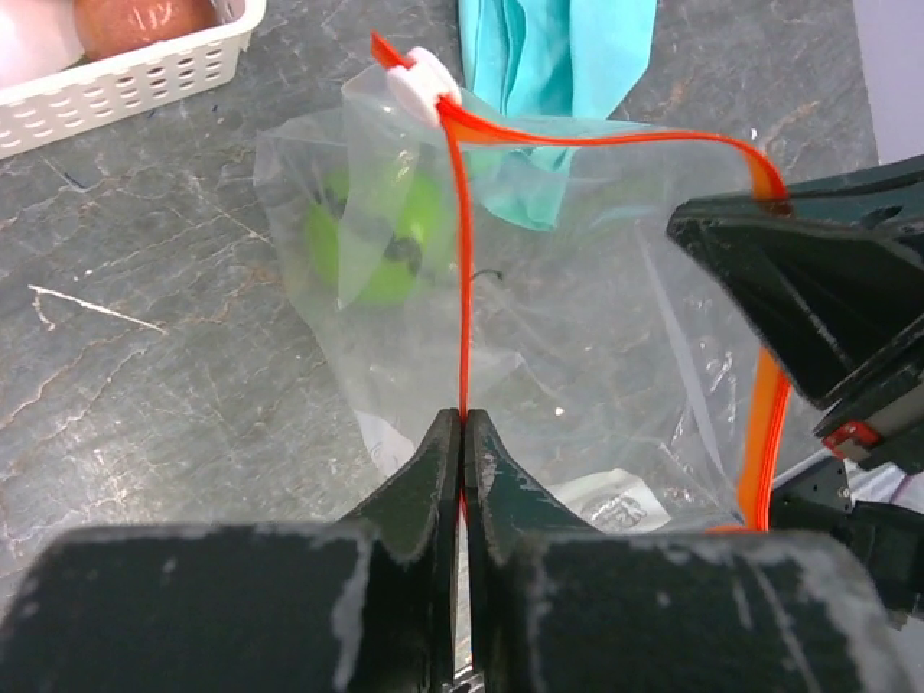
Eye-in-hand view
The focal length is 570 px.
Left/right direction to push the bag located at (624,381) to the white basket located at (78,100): left.
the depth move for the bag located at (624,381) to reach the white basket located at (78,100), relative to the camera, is closer
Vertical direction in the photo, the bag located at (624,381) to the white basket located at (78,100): up.
